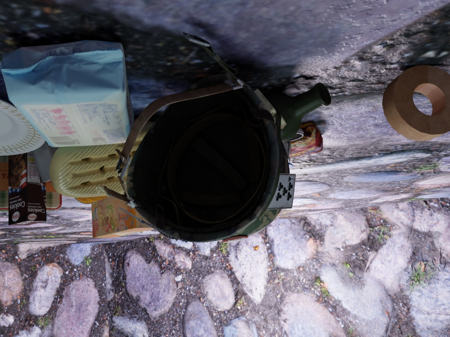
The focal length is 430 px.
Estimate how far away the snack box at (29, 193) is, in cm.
65.4
